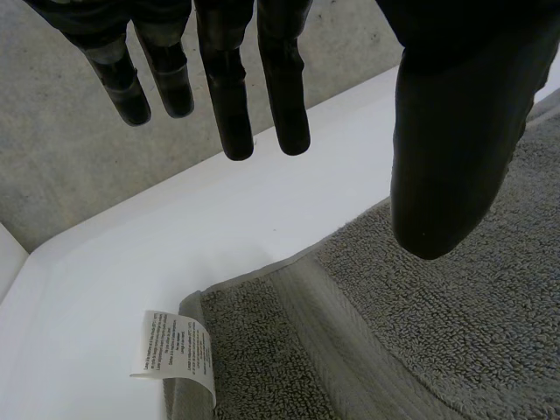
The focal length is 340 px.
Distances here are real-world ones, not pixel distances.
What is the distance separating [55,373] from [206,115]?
48.0 centimetres

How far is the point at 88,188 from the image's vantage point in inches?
23.57

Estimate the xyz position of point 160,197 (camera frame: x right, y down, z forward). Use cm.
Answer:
(-19.8, -2.6, 56.4)

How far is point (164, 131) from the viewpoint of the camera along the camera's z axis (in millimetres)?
619

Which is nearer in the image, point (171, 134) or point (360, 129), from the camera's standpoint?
point (360, 129)

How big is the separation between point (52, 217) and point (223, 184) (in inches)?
12.84

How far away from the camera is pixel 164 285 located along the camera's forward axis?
327 millimetres

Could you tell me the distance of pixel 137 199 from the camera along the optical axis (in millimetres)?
601

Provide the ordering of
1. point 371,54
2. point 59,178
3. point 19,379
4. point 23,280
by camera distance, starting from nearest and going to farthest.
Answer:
point 19,379, point 23,280, point 59,178, point 371,54

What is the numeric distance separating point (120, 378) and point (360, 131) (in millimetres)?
413

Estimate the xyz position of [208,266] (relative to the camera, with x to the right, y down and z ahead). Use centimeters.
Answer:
(-6.9, 5.2, 33.1)

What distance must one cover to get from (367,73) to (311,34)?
0.15m

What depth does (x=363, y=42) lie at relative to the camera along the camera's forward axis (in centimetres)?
71.9

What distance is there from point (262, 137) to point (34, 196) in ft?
1.32

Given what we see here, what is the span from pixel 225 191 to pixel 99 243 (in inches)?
7.61

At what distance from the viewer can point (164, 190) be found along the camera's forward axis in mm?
588

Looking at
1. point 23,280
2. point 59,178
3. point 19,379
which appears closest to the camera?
point 19,379

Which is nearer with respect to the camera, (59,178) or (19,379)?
(19,379)

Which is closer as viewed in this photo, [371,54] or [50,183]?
[50,183]

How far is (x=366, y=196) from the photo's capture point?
1.122 feet

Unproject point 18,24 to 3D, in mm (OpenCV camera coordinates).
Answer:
(-381, -274, 496)

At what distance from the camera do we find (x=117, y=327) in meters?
0.30

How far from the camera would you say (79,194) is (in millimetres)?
596
